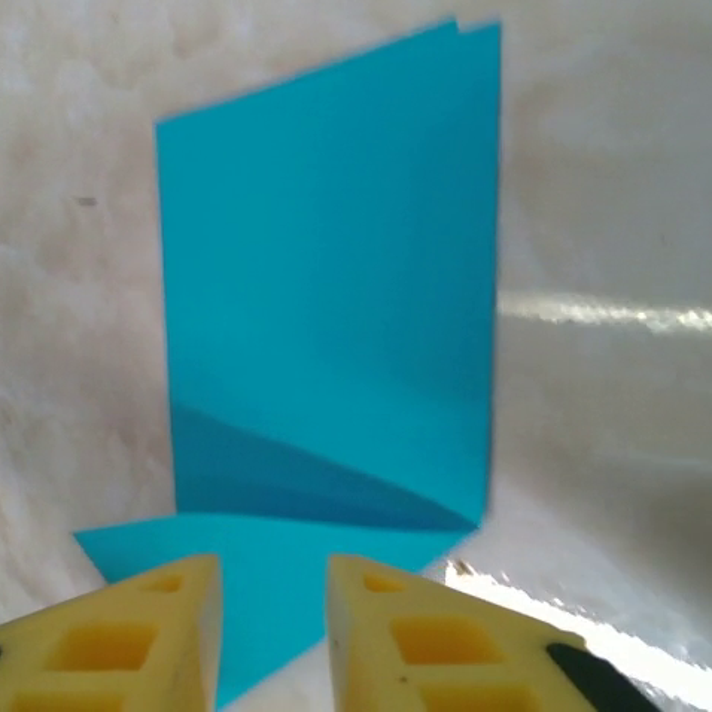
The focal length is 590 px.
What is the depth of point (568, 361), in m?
0.103
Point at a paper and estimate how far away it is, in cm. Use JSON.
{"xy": [328, 197], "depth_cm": 13.2}
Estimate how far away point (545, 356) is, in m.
0.105
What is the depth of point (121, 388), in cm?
19.7
